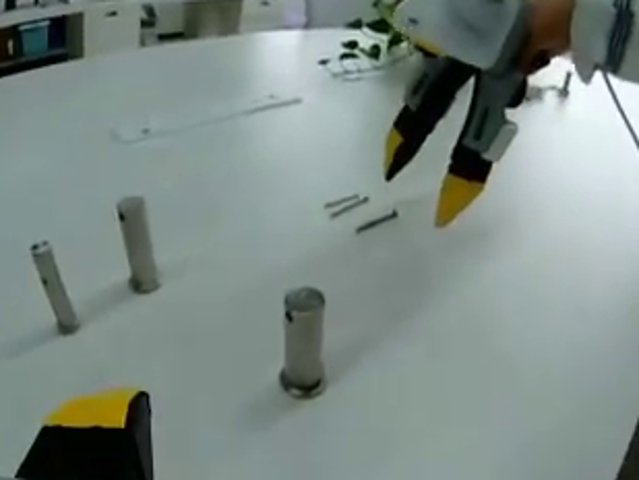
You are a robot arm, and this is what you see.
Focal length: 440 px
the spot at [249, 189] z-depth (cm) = 42.2
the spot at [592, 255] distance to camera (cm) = 36.1
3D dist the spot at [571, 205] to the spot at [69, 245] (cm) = 51.8
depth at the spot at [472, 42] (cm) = 23.8
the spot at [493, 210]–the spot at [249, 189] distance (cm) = 24.8
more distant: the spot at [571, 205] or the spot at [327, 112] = spot at [327, 112]
